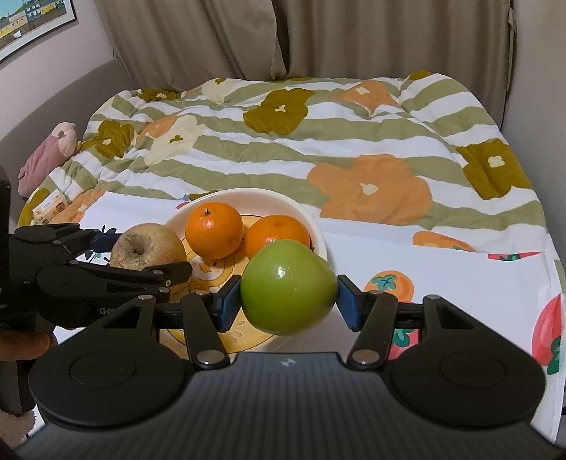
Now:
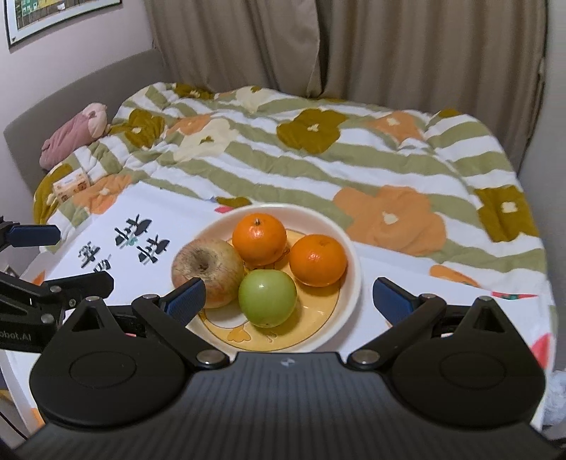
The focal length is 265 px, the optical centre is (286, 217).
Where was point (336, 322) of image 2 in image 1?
hidden
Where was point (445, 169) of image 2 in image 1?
[423, 130]
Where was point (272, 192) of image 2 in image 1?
[244, 180]
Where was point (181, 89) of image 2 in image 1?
[147, 94]
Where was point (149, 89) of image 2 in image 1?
[115, 99]
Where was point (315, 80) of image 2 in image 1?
[278, 62]
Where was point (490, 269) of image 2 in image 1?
[484, 229]
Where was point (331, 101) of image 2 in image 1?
[297, 81]
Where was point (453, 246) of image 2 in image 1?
[440, 208]
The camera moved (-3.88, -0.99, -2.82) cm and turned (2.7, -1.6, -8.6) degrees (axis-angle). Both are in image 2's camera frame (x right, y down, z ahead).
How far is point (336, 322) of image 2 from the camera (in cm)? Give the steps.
Same point in image 1: hidden, so can't triangulate
Estimated depth ≈ 21.3 cm
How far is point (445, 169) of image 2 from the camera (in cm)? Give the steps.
Same point in image 1: (423, 130)
Lens distortion: too large to triangulate
Estimated depth ≈ 63.5 cm
